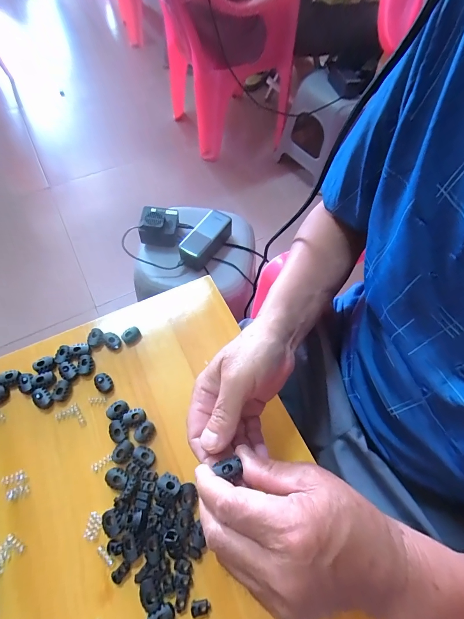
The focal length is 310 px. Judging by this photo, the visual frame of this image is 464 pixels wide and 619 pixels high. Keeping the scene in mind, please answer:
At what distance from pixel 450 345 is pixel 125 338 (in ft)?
1.05

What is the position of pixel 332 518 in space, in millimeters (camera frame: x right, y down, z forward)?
(61, 127, 186)

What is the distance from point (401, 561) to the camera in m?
0.19

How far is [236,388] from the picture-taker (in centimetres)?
24.3

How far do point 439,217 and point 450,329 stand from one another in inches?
3.41

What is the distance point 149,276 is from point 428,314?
0.52 m

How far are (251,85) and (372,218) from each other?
1527 millimetres

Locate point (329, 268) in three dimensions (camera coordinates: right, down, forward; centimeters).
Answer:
(11.2, -4.8, 35.4)

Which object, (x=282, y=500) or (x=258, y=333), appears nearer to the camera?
(x=282, y=500)

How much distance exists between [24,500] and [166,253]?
50.5 centimetres

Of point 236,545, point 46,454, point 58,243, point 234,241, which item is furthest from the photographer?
point 58,243

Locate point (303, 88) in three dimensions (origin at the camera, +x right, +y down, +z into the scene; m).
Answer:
(0.246, -0.765, 1.061)

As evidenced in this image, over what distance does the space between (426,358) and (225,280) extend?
0.44 meters

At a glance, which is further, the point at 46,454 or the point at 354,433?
the point at 354,433

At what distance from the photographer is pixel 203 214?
78.0 cm

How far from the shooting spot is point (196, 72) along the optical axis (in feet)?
3.56

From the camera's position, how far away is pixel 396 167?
9.78 inches

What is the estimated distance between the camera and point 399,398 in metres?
0.31

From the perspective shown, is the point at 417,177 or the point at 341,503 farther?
the point at 417,177

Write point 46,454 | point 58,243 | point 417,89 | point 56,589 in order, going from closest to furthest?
1. point 417,89
2. point 56,589
3. point 46,454
4. point 58,243

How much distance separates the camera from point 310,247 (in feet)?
1.16

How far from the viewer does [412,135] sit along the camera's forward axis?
0.749ft

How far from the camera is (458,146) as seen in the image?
0.657 ft
